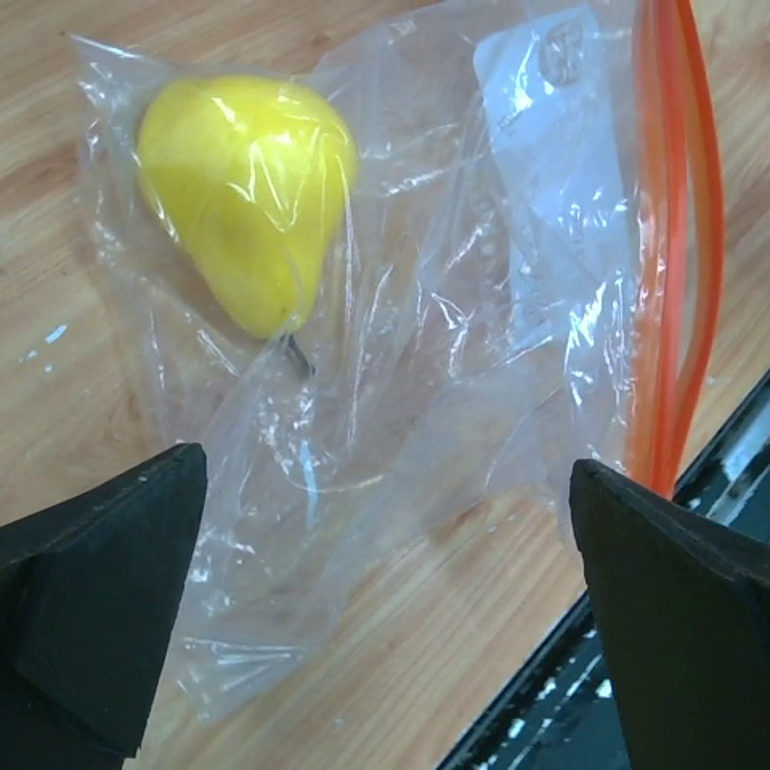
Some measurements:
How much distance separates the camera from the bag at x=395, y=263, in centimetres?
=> Roughly 27.1 centimetres.
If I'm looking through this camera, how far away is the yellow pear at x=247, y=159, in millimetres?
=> It's 193 millimetres away.
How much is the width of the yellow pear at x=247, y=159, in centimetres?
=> 6.6 centimetres
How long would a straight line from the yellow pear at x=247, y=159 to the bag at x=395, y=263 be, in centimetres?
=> Looks like 9.2 centimetres.
